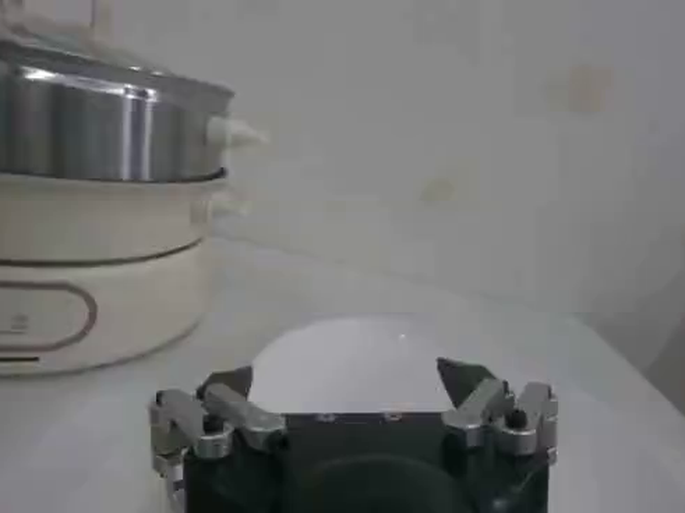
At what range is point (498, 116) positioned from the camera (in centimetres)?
64.8

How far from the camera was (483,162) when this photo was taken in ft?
2.190

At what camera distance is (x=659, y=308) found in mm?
694

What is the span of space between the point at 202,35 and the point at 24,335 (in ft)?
1.676

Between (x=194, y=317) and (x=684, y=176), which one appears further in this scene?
(x=684, y=176)

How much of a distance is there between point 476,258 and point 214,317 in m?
0.412

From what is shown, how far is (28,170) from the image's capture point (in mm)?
274

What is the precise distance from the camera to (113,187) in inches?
11.87

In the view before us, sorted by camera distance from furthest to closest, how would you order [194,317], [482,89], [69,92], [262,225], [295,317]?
[262,225] > [482,89] > [295,317] > [194,317] > [69,92]

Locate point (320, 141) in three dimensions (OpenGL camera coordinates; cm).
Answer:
(-3.3, 16.9, -68.2)

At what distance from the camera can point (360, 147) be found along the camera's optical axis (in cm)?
67.9

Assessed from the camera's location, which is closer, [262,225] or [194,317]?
[194,317]

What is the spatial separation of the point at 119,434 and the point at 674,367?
783 millimetres

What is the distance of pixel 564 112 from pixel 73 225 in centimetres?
61.3

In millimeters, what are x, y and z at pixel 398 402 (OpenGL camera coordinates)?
(47, -123, -390)

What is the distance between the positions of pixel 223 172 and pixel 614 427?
1.311 ft

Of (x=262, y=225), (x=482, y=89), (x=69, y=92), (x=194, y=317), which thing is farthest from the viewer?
(x=262, y=225)

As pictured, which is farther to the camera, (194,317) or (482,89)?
(482,89)

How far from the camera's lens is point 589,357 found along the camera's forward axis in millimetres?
580

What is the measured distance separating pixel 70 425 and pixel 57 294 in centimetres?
8.7

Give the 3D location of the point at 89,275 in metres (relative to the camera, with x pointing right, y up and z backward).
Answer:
(-0.176, -0.013, -0.315)

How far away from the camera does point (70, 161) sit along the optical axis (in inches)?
11.16

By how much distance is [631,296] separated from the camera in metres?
0.694
